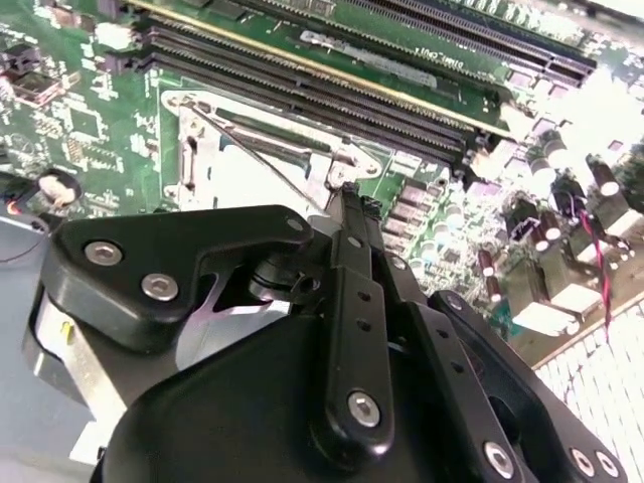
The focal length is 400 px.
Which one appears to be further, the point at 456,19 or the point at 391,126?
the point at 391,126

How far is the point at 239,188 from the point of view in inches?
7.68

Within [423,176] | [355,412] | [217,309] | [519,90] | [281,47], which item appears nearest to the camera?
[355,412]

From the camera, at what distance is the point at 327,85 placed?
0.156 metres

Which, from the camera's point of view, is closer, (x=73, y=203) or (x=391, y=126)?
(x=391, y=126)

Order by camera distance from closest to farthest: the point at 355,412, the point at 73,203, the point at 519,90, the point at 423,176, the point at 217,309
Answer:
the point at 355,412, the point at 217,309, the point at 519,90, the point at 423,176, the point at 73,203

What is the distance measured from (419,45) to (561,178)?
84 mm

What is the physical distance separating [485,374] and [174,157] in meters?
0.169

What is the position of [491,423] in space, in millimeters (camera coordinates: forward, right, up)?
(71, 31, -33)

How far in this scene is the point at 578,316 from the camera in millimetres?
183

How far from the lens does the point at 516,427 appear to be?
90 mm

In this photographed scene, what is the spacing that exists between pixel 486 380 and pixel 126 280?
0.086 meters

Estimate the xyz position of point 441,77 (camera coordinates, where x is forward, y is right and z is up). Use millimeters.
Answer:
(140, 42, 57)

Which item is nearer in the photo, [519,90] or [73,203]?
[519,90]

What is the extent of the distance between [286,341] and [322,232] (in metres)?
0.051

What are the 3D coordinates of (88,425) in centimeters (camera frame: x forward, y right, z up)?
(19.1, -11.2, -9.0)

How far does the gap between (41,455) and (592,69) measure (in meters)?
0.268

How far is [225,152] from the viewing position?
0.597ft

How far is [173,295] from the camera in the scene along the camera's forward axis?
71 mm

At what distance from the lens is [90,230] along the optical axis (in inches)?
2.95

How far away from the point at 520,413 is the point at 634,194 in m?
0.123

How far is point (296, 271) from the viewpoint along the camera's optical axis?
0.357 feet

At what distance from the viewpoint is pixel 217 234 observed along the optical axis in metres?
0.092
